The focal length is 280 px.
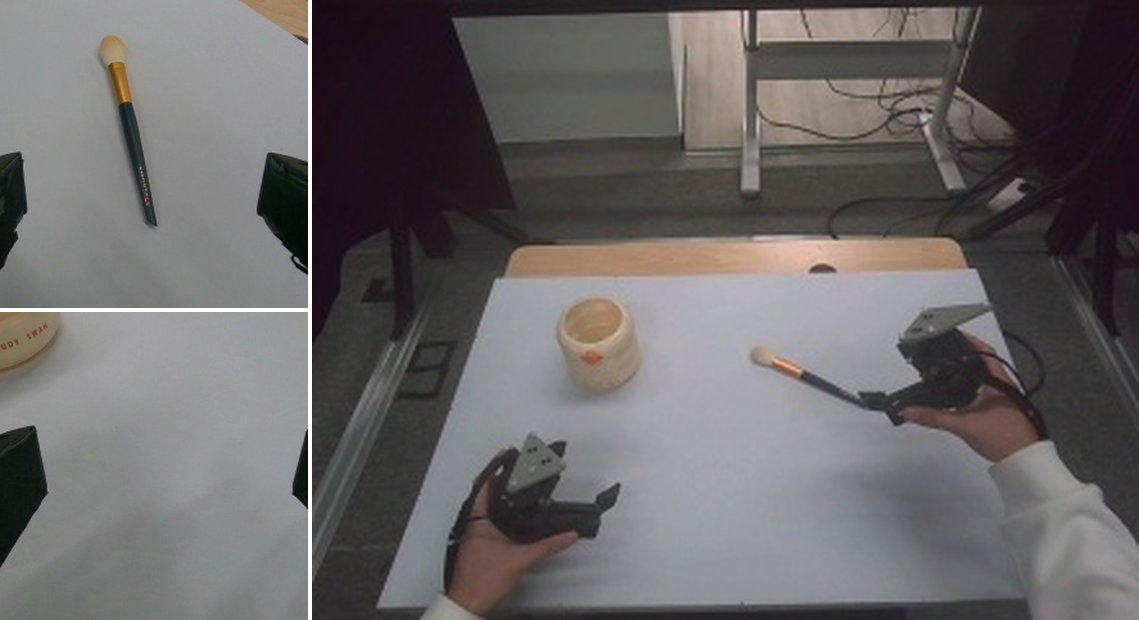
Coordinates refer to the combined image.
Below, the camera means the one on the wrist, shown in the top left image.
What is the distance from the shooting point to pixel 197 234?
0.688 feet

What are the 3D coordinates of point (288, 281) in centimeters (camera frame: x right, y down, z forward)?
(9.1, 8.8, 20.6)

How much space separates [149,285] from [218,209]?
76 mm

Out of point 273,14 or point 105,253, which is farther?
point 273,14

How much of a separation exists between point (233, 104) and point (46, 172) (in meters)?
0.176

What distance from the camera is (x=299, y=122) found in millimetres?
270

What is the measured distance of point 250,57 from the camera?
299 millimetres

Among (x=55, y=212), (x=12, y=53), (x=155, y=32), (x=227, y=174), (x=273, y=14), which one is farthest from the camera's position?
(x=273, y=14)

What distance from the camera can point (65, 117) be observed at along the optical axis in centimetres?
23.5

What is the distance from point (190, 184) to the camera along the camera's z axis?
0.741 ft

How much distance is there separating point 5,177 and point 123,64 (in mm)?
205

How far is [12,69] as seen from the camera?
24.9cm

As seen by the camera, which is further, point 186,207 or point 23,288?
point 186,207

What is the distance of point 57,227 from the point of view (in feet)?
0.639

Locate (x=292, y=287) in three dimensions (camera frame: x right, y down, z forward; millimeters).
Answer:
(93, 91, 205)

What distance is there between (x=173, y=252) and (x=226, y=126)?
119 millimetres

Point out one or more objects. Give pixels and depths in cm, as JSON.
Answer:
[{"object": "makeup brush", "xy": [134, 138], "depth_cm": 22.4}]

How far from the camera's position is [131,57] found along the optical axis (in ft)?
0.907
